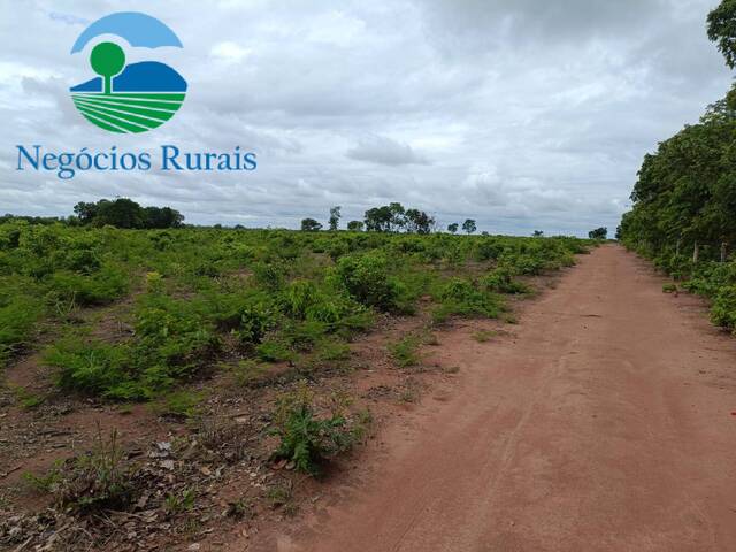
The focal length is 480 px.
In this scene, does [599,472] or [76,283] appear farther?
[76,283]

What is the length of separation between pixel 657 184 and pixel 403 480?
21754 mm

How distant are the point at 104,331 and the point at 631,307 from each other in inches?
443

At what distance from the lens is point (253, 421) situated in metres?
4.52

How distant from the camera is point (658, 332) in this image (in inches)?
349

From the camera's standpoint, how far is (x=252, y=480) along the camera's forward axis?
357cm

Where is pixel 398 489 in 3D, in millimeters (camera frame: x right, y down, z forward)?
(225, 1573, 3543)

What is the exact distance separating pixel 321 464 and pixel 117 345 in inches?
137

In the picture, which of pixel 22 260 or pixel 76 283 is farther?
pixel 22 260

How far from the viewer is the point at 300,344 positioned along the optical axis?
22.0ft

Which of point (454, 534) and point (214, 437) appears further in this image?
point (214, 437)

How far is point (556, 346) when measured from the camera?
7727 mm

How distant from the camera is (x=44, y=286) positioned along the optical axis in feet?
28.5

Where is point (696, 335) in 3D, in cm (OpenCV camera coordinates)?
(596, 107, 872)

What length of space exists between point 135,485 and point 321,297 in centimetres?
518

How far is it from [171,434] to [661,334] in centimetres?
841

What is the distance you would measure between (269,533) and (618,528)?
7.29ft

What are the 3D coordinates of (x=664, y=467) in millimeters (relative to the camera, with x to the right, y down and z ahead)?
(2382, 1540, 3865)

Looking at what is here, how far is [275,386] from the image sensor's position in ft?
17.8

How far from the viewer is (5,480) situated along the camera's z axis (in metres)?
3.49

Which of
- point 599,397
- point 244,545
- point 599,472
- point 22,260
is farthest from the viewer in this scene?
point 22,260

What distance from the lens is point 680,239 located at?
19.2 metres

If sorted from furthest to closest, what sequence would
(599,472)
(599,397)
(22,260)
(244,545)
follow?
(22,260), (599,397), (599,472), (244,545)
